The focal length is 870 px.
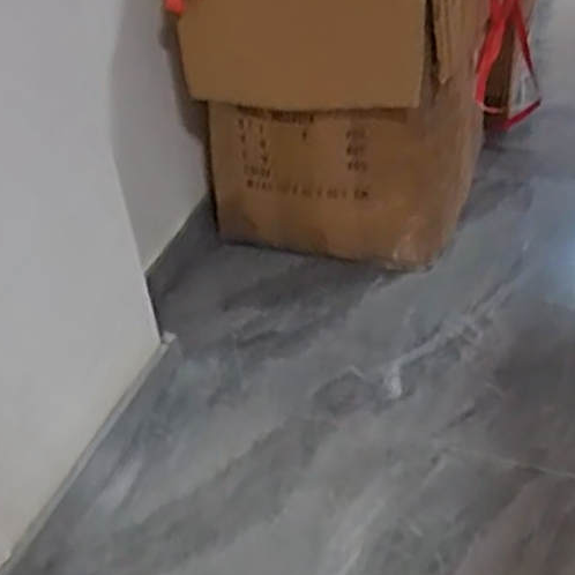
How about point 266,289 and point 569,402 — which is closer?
point 569,402

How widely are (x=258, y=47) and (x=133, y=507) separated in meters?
0.782

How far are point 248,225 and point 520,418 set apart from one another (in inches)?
26.39

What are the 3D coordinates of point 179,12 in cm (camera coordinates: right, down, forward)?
(-19.3, -49.1, 153.1)

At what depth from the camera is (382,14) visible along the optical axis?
1.342 m

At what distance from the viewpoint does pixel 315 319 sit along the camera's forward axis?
167.7 centimetres

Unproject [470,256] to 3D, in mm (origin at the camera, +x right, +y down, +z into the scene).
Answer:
(368, -62, 1741)

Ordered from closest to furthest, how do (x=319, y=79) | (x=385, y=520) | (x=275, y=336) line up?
(x=385, y=520)
(x=319, y=79)
(x=275, y=336)

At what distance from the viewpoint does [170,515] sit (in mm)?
1388

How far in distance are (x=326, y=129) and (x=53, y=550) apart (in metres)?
0.814

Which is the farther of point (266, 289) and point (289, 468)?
point (266, 289)

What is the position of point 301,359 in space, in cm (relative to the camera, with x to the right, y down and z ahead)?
(2.7, 13.1, 161.6)

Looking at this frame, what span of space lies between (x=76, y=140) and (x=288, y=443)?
666 mm

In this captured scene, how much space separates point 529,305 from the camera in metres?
1.617

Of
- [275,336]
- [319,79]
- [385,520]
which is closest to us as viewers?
[385,520]

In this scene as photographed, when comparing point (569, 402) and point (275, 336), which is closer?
point (569, 402)

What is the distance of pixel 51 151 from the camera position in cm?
161.5

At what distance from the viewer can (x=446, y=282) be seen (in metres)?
1.709

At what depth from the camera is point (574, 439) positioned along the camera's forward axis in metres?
1.393

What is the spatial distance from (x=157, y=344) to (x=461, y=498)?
56.8 cm

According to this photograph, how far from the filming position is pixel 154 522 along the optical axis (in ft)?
4.519

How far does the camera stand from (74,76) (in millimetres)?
1582

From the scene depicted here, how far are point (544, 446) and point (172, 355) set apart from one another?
66.5cm
